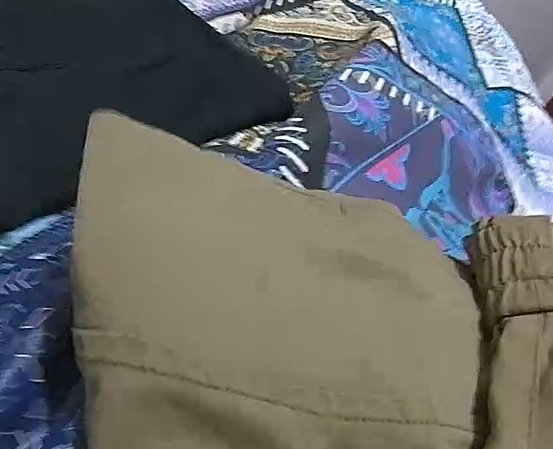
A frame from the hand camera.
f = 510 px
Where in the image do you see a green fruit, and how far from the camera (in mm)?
I can't answer that: there isn't a green fruit in the photo.
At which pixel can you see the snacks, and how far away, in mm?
I don't see any snacks in this image.
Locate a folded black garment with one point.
(11, 109)
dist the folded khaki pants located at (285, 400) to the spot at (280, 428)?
The Euclidean distance from the folded khaki pants located at (285, 400) to the spot at (280, 428) measures 6 mm.
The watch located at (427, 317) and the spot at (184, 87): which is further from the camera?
I don't see the watch anywhere in the frame.
